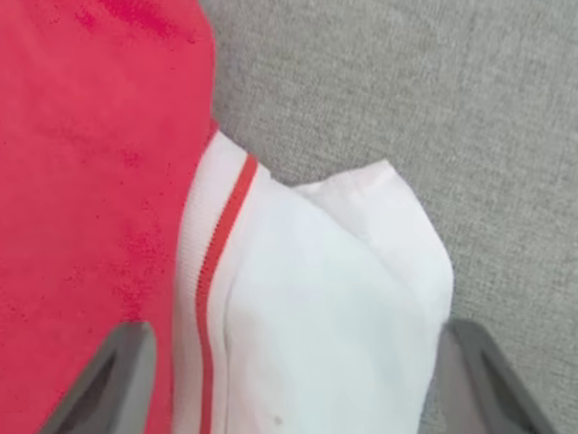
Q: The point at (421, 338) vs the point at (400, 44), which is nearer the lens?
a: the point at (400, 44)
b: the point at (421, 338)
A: b: the point at (421, 338)
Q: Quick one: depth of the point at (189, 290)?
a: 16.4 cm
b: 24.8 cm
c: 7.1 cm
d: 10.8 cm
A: a: 16.4 cm
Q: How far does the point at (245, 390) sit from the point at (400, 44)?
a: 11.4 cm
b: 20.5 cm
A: a: 11.4 cm
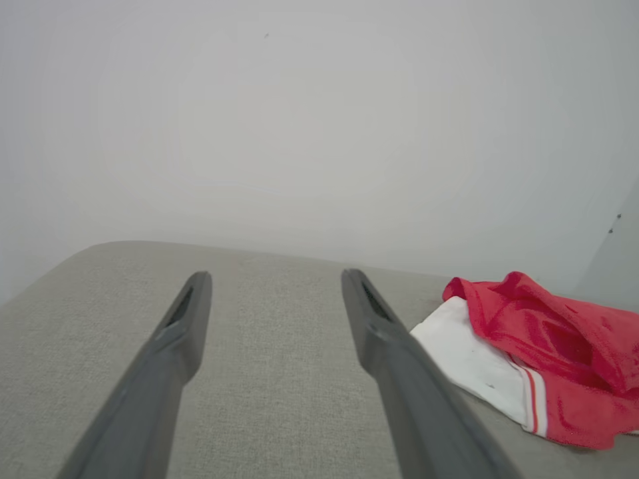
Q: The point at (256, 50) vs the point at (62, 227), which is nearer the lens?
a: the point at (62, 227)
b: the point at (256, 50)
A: b: the point at (256, 50)
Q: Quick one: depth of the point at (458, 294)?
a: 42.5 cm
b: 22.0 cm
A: a: 42.5 cm
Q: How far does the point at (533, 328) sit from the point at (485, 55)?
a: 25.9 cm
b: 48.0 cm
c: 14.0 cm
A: b: 48.0 cm
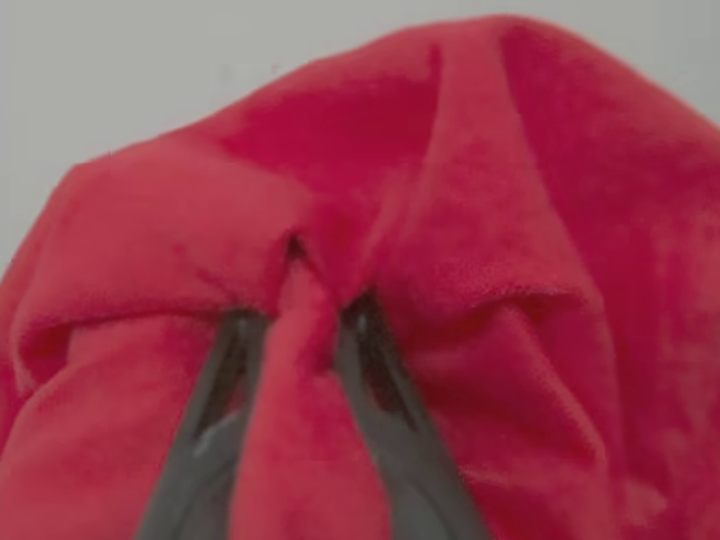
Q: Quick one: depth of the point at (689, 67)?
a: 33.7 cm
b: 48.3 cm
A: b: 48.3 cm
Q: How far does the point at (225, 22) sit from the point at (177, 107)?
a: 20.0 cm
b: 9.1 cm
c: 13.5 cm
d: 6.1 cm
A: d: 6.1 cm
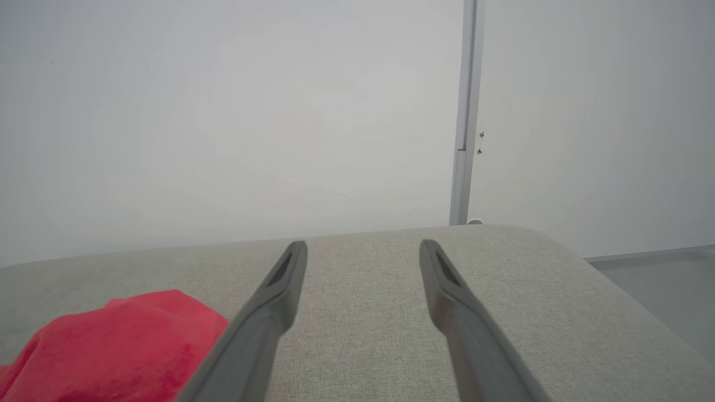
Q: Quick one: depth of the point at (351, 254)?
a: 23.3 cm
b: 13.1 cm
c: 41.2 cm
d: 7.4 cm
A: c: 41.2 cm
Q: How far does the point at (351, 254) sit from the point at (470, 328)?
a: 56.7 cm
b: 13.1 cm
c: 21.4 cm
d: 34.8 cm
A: d: 34.8 cm
